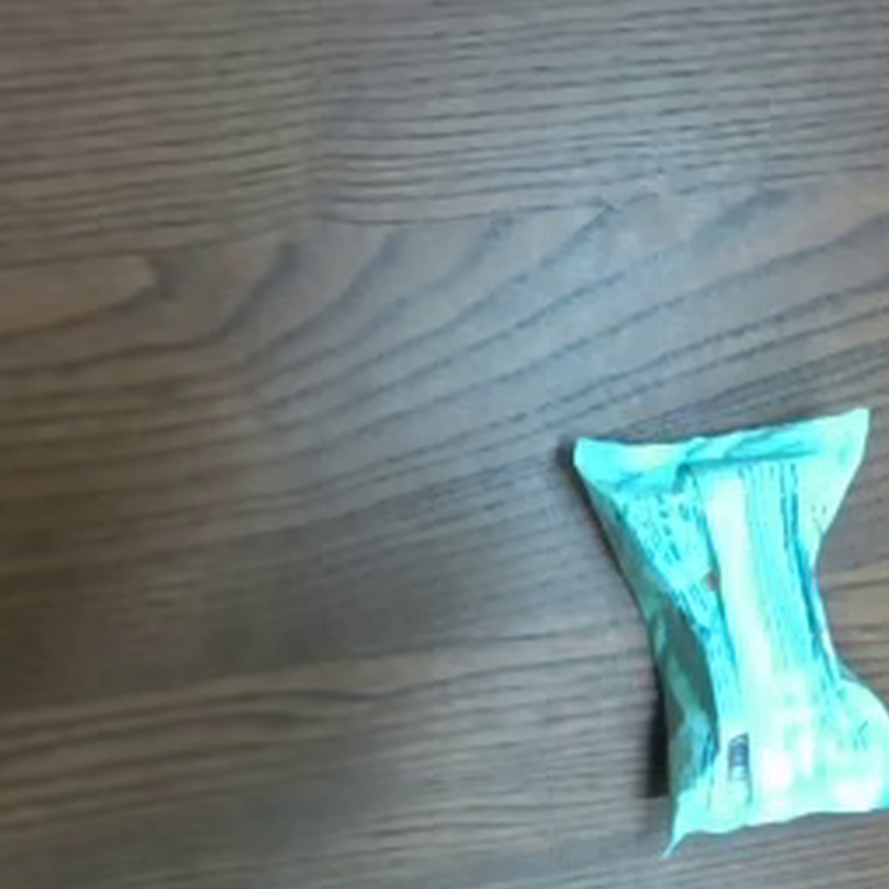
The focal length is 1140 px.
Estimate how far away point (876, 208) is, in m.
0.347
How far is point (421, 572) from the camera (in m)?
0.343
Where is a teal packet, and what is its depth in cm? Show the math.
Location: (712, 505)
Opposite edges: (721, 440), (775, 821)
Span in the image = sqrt((775 - 721)^2 + (821 - 440)^2) = 385 px
Actual span: about 11.7 cm
Distance from the camera = focal length * actual span / span in the image = 1140 * 11.7 / 385 = 34.6 cm
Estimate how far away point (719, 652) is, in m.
0.330
